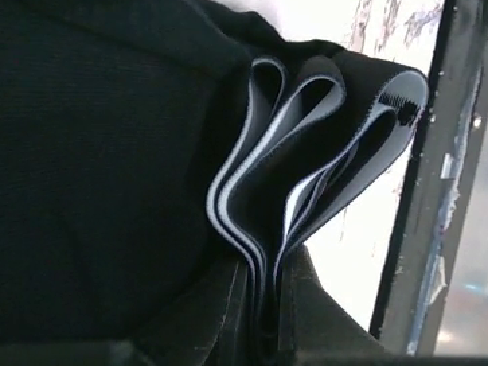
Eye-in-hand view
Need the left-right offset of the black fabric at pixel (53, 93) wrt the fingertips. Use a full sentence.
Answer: Lining my fingers up with the black fabric at pixel (53, 93) takes a sideways move of 0.035 meters to the left.
